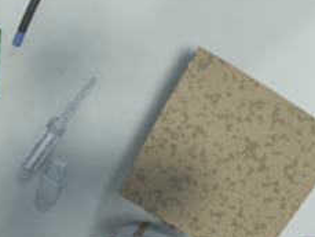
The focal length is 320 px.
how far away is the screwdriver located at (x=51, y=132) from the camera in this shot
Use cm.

23.1 cm

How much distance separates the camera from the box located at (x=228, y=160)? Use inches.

7.4 in

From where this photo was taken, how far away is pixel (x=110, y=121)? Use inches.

9.2 in

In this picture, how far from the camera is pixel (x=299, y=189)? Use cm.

18.0 cm

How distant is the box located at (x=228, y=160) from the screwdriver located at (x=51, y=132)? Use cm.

13.0 cm

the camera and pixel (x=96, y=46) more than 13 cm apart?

yes

